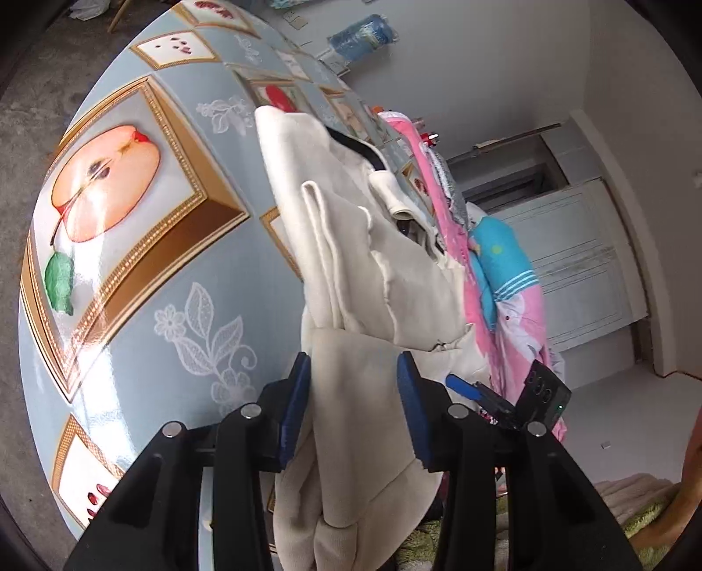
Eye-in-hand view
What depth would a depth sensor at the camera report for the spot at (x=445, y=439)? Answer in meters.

0.070 m

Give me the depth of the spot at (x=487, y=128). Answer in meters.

2.221 m

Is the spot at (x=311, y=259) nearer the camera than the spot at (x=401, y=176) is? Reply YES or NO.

YES

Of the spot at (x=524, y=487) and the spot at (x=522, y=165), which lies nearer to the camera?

The spot at (x=524, y=487)

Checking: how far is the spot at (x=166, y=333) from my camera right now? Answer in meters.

0.088 m

